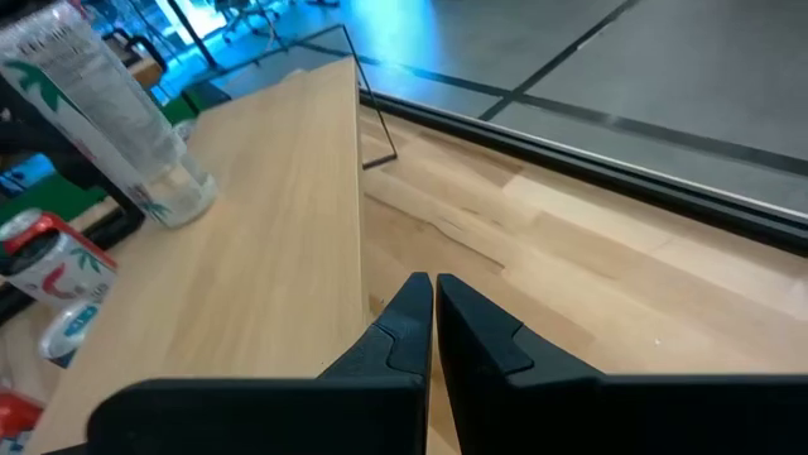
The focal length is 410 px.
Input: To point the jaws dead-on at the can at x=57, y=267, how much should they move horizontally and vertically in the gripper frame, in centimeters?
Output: Shift 28.0 centimeters left and 8.9 centimeters down.
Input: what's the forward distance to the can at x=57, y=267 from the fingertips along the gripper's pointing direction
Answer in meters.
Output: 0.189 meters from the fingertips.
